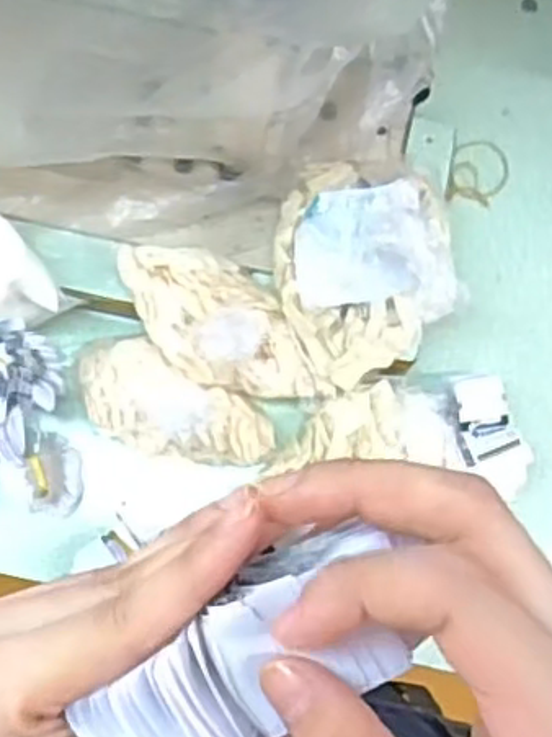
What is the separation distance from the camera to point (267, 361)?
2.094 feet

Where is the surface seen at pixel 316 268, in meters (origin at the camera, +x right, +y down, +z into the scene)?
(0.024, -0.062, 0.629)

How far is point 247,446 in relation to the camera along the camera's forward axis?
66.3cm

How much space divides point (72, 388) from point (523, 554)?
494mm

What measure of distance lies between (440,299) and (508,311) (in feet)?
0.387

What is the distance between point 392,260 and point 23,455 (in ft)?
0.908

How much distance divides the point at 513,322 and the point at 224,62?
0.990ft

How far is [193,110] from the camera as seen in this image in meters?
0.614

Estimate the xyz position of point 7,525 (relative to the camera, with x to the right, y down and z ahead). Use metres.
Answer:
(-0.194, 0.113, 0.675)

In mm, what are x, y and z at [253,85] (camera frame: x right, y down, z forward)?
(-14, -166, 592)

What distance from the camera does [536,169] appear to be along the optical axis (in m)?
0.743

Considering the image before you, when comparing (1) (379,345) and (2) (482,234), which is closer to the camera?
(1) (379,345)

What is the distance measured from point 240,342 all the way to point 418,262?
130 millimetres

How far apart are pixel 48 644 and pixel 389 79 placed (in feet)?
1.800

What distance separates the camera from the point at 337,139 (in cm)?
67.7

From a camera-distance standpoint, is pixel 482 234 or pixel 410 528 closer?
pixel 410 528

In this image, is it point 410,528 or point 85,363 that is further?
point 85,363

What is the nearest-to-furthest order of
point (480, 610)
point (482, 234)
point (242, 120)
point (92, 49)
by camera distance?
1. point (480, 610)
2. point (92, 49)
3. point (242, 120)
4. point (482, 234)

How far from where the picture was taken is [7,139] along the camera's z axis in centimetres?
57.0

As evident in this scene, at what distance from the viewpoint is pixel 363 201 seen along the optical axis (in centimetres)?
61.8

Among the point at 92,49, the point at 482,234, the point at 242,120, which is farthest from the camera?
the point at 482,234

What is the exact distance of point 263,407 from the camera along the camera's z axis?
0.672 m

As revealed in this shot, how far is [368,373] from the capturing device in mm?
672
